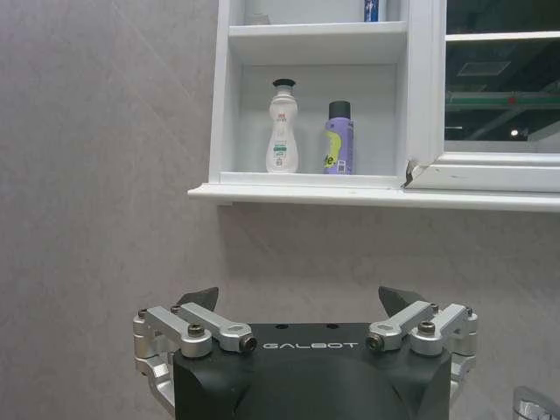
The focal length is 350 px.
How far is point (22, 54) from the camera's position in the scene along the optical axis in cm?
65.8

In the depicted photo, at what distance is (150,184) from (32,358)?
0.39 m

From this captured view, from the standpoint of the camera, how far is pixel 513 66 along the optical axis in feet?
1.57

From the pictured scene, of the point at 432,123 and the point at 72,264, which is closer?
the point at 432,123

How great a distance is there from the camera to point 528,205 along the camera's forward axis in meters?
0.43

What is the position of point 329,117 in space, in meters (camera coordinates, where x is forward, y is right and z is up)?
(0.537, 0.072, 0.156)

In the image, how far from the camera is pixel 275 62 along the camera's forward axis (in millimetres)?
585

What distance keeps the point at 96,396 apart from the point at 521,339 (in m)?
0.71

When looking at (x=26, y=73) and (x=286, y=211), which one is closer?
(x=286, y=211)

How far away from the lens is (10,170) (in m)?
0.65

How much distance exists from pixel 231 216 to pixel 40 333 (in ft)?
1.39

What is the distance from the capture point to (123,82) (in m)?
0.63

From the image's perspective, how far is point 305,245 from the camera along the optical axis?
57.0 centimetres

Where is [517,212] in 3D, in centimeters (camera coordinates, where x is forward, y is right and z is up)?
(51.8, 35.8, 0.7)

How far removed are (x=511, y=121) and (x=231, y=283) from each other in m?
0.49

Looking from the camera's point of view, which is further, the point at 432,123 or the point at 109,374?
the point at 109,374

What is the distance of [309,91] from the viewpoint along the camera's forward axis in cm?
58.3

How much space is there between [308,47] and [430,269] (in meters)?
0.40

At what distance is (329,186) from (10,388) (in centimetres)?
69.3

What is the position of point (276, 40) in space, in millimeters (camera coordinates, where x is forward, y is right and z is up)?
(523, -10, 272)

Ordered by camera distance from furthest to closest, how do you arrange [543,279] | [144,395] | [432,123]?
1. [144,395]
2. [543,279]
3. [432,123]

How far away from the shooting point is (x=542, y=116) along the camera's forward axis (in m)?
0.47

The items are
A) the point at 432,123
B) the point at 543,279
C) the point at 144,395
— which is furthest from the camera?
the point at 144,395
